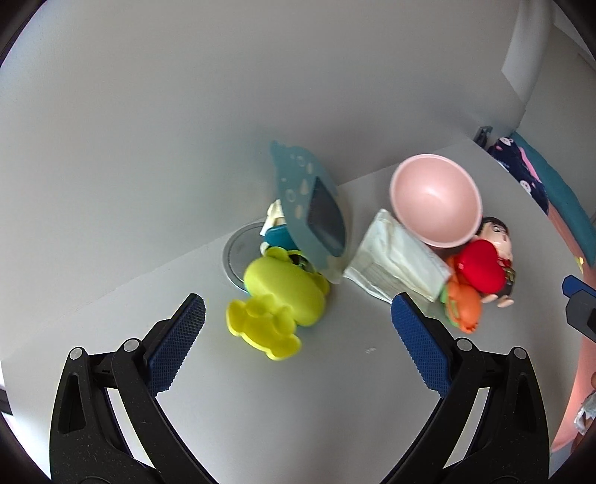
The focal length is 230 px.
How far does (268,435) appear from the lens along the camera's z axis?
0.11 metres

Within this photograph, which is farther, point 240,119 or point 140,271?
point 140,271

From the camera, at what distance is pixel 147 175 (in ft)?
0.36

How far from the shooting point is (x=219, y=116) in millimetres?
111

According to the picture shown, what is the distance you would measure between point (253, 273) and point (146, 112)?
0.380 ft

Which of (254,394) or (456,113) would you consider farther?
(456,113)

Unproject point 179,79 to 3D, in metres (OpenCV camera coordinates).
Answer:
(-0.058, -0.077, 0.081)

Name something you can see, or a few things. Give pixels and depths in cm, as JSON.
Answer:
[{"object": "yellow-green frog toy", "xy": [279, 297], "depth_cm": 13.8}, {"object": "teal fish-shaped gadget", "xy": [312, 208], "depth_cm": 15.4}, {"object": "white table", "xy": [298, 410], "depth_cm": 12.0}, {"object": "tipped pink bowl", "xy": [433, 197], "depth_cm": 20.1}, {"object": "crumpled white wrapper", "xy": [394, 260], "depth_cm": 17.0}]

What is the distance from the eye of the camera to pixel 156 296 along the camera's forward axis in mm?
155

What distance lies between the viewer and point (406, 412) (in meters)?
0.12

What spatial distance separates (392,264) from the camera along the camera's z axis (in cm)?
17.0

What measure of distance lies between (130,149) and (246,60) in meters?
0.08

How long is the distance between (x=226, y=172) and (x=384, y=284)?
14.8 cm

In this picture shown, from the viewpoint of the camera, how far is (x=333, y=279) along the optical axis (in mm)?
175

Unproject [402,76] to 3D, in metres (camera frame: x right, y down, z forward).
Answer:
(0.096, -0.150, 0.158)

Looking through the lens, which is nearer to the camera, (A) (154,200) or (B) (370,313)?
(A) (154,200)

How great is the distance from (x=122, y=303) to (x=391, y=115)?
302mm

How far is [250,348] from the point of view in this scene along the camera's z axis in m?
0.14
